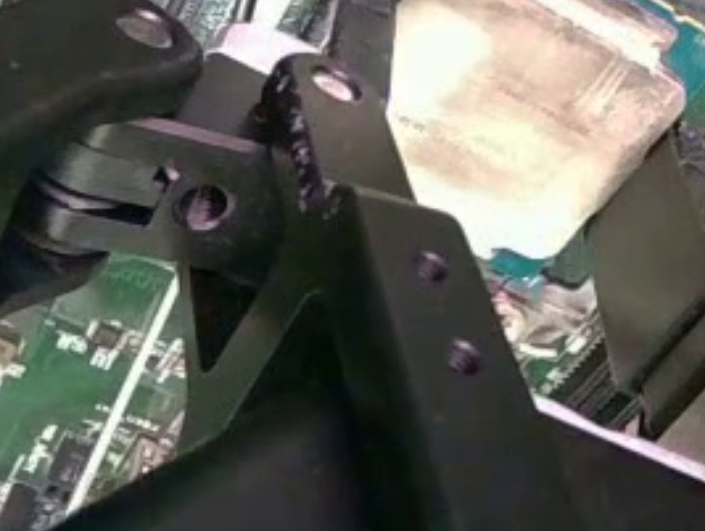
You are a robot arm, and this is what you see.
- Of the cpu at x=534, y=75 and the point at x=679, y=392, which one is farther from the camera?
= cpu at x=534, y=75
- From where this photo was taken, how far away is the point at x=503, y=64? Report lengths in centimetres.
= 13.9
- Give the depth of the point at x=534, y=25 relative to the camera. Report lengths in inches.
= 5.3
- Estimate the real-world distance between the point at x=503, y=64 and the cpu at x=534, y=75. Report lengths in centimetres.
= 0.5
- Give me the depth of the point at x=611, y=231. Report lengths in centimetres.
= 14.8
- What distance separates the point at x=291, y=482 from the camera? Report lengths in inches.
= 2.8
